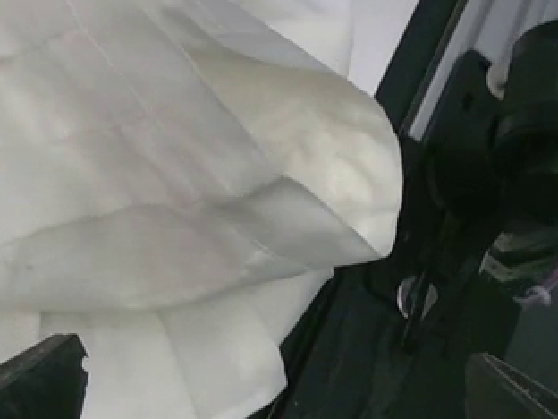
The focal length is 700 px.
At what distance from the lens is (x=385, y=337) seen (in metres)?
0.412

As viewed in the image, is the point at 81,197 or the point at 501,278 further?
the point at 501,278

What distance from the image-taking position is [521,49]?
14.79 inches

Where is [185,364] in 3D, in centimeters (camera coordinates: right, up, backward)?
(-4.8, -7.9, -35.5)

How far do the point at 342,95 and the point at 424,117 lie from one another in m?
0.174

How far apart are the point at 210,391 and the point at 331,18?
23.5 cm

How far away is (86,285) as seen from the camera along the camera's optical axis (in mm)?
321

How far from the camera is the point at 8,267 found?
0.325 meters

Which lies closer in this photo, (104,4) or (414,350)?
(104,4)

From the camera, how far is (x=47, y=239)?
32.5 centimetres

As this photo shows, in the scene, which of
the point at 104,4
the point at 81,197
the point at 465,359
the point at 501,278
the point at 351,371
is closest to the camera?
the point at 104,4

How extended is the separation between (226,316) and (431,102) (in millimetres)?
212

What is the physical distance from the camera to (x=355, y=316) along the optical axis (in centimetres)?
40.9

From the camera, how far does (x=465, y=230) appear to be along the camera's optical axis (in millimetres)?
445

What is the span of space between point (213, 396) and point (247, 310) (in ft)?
0.164

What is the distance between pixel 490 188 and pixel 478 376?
0.948 ft

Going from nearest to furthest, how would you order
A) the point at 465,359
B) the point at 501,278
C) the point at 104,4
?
the point at 104,4
the point at 465,359
the point at 501,278

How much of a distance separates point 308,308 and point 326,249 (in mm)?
122

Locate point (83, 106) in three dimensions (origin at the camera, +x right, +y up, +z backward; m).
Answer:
(-0.088, 0.046, -0.325)

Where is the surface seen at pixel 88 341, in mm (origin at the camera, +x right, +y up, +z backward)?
(-93, -64, -339)

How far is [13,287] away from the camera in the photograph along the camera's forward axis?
0.324 m

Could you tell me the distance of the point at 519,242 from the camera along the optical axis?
476mm
